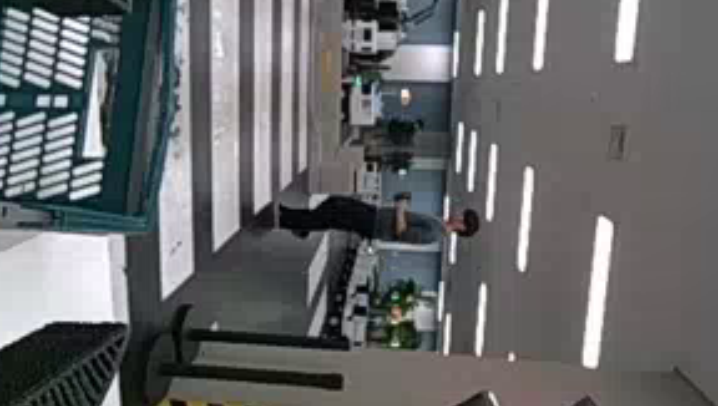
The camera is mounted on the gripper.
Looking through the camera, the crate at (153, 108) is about 0.408 m away.
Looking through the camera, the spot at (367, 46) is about 8.907 m away.
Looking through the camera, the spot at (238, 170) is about 3.692 m away.
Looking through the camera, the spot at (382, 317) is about 10.804 m away.
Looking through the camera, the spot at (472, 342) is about 9.511 m away.
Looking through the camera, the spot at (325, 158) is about 7.090 m away.
